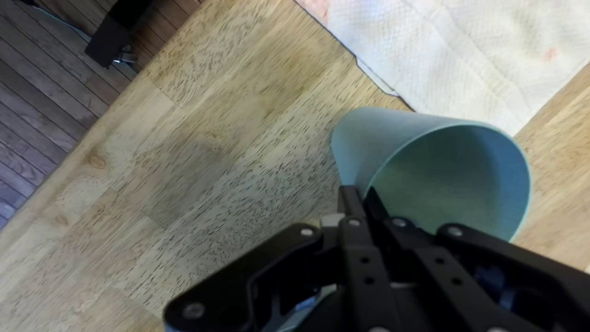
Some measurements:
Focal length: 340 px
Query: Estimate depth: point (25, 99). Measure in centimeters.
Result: 112.1 cm
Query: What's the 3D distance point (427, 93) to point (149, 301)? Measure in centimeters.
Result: 33.9 cm
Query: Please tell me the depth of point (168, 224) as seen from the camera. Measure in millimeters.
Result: 324 mm
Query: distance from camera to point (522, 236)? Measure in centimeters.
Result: 36.9 cm
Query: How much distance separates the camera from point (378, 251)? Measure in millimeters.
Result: 102 mm
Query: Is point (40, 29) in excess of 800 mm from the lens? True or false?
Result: true
